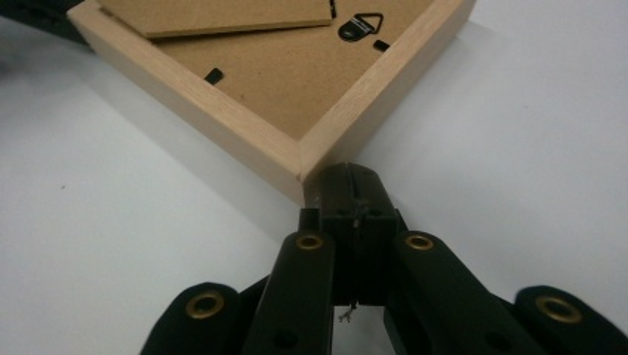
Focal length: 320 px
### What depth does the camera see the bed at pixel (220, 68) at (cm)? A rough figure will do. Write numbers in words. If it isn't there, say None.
None

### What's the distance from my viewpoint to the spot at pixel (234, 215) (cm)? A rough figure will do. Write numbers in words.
Twelve centimetres

